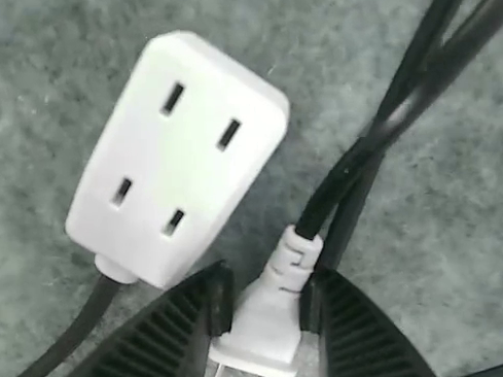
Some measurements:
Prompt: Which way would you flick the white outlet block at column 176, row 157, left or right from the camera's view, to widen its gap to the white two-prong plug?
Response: Left.

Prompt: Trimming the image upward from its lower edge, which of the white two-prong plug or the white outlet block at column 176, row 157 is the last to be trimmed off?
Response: The white outlet block.

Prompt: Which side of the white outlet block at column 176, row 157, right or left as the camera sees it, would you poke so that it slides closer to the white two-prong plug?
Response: Left.

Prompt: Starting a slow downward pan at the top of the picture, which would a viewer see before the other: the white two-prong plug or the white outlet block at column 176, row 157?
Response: The white outlet block.

